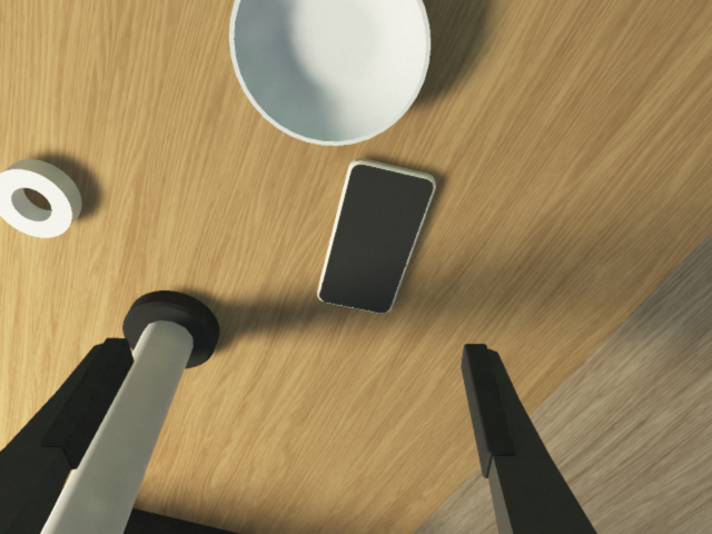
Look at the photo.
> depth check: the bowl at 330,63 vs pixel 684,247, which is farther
The farther one is pixel 684,247.
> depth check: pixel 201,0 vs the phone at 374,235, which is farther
The farther one is the phone at 374,235.
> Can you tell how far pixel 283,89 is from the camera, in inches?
Roughly 14.9 in.
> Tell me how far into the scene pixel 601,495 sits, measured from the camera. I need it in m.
2.100 m or so.
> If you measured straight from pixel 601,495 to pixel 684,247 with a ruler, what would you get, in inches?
About 78.6 in apart.
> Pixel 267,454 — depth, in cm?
That's 65.8 cm.
